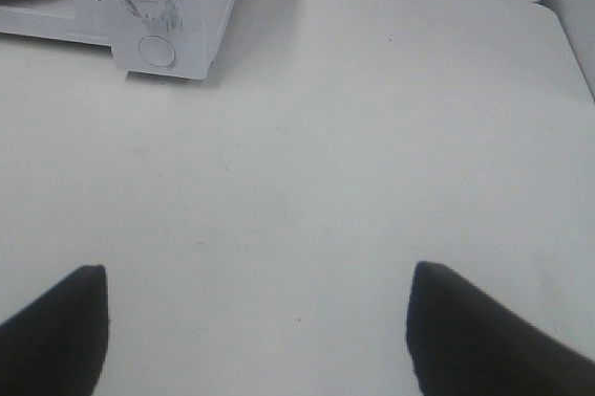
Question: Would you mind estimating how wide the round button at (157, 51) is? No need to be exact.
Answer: 0.03 m

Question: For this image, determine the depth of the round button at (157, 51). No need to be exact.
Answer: 0.50 m

